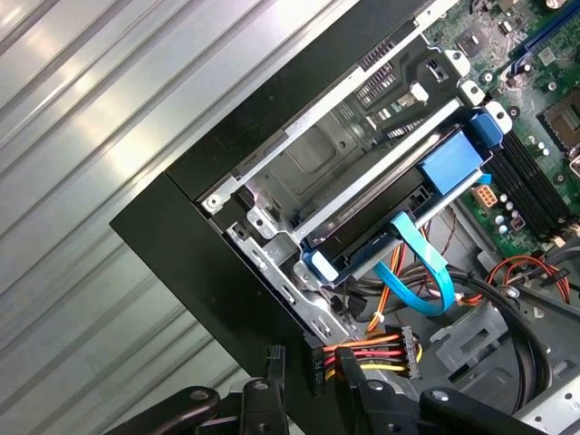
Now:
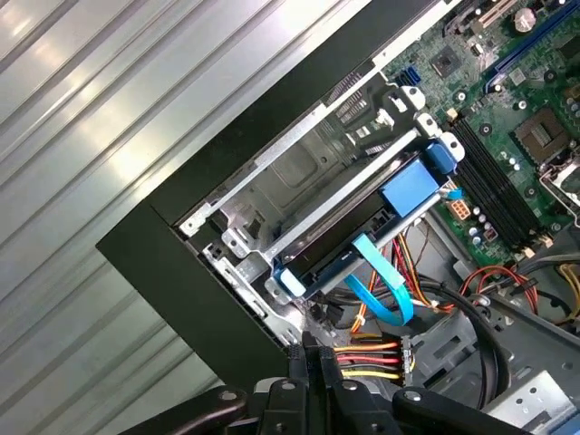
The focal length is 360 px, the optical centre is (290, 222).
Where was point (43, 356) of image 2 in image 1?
[47, 351]
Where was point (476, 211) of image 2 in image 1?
[503, 198]
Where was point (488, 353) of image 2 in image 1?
[524, 347]
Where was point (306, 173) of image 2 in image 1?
[324, 159]
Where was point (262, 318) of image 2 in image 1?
[291, 304]
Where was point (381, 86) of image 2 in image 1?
[419, 52]
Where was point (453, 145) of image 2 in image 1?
[500, 116]
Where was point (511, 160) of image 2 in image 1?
[540, 145]
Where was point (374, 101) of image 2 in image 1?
[407, 74]
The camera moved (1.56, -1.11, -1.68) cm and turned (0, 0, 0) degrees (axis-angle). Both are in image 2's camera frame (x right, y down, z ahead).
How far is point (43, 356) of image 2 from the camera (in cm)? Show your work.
Match in image 1: (47, 351)
Lens distortion: small
Corrected for the turn = (47, 351) rotated by (0, 0, 0) degrees = (47, 351)
Parallax in y = 351 - 356 = -5 px, too small to triangulate
Estimated depth ≈ 36.7 cm
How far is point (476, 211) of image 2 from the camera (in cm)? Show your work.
Match in image 1: (503, 198)
Lens distortion: small
Corrected for the turn = (503, 198) rotated by (0, 0, 0) degrees = (503, 198)
Parallax in x = 503 - 476 = 27 px
Pixels from centre = 503 - 290 = 213 px
Depth = (focal length · move right - pixels from centre · move ahead) / parallax = (360 · 1.56 - 213 · (-1.68)) / 27 = (561.6 - (-357.84)) / 27 = 919.44 / 27 = 34.1 cm
